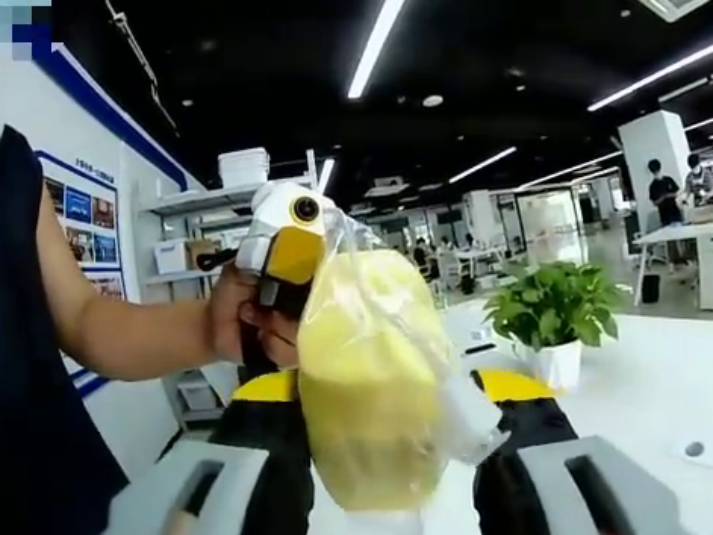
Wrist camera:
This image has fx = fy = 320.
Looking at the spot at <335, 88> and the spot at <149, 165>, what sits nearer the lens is the spot at <149, 165>.
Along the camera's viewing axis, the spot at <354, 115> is 3.47 meters out.
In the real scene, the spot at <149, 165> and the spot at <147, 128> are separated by 0.35 meters, point to point.
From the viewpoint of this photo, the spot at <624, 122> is 3.65 meters away.
